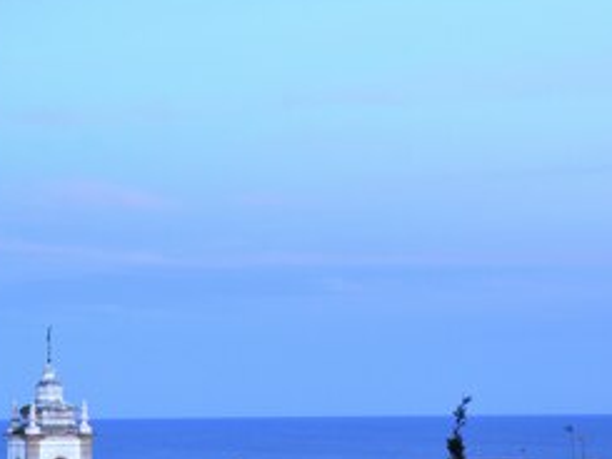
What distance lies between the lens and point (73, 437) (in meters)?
46.9

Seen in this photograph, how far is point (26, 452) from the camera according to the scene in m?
46.3

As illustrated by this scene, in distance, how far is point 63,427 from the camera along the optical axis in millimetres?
46939

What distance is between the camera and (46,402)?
47.4 meters

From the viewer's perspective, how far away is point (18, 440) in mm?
47013
